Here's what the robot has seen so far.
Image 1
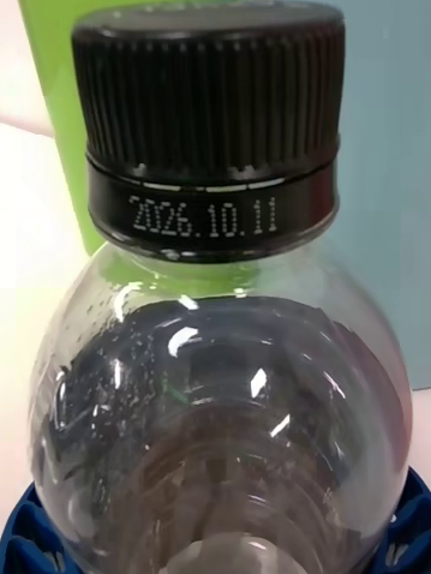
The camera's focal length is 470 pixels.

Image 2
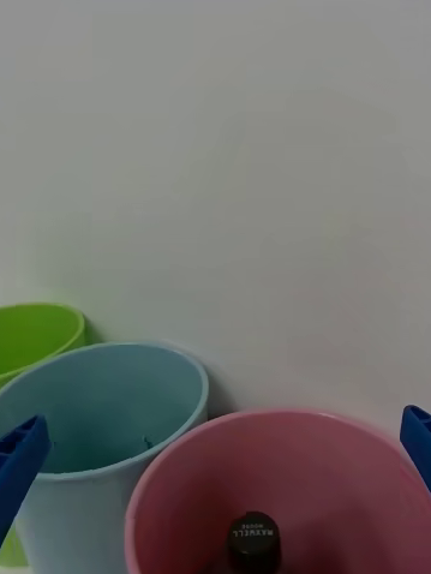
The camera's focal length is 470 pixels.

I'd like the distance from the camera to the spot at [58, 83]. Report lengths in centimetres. 40.0 cm.
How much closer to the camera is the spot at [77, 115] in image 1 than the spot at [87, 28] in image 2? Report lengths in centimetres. 9.2 cm.
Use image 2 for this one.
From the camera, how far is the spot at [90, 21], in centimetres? 35.0 cm.
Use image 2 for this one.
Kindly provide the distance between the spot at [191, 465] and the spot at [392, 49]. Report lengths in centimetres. 26.0 cm.
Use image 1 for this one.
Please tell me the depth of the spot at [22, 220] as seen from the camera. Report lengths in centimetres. 40.6 cm.
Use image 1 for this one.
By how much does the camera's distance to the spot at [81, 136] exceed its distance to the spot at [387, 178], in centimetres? 10.0 cm.
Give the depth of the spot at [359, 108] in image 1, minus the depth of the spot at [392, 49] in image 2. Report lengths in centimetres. -6.3 cm.
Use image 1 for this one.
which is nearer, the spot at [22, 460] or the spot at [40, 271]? The spot at [22, 460].
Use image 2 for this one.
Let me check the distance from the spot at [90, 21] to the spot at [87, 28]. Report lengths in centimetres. 0.7 cm.
